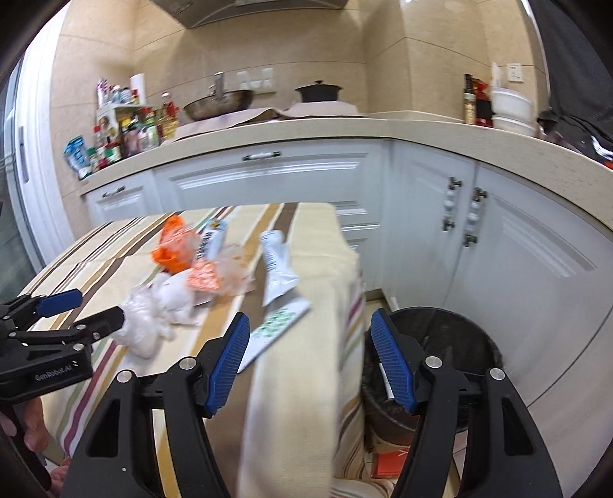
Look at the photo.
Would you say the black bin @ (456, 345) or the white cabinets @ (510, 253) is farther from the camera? black bin
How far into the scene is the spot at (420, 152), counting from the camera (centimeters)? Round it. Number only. 52
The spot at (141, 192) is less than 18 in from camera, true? no
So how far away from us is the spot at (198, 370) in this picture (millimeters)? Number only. 71
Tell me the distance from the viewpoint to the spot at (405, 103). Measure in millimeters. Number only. 694
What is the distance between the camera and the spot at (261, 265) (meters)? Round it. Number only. 0.28
